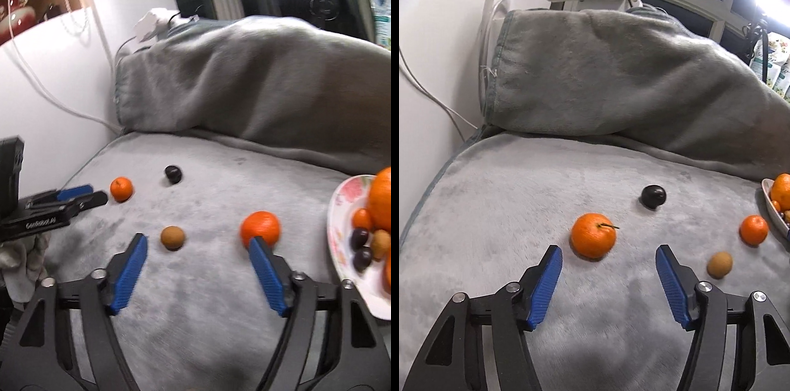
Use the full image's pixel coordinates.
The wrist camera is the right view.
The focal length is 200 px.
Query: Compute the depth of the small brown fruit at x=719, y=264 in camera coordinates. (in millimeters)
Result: Approximately 150 mm
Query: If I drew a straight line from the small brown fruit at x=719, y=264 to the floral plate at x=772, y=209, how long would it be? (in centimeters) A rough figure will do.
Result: Approximately 18 cm
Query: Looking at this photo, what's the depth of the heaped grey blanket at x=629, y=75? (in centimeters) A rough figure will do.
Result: Approximately 22 cm
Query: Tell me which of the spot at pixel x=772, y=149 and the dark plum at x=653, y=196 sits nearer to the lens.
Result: The dark plum at x=653, y=196
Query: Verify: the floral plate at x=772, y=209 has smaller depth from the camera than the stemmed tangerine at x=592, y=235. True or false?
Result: False
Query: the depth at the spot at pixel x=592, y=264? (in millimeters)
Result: Approximately 154 mm
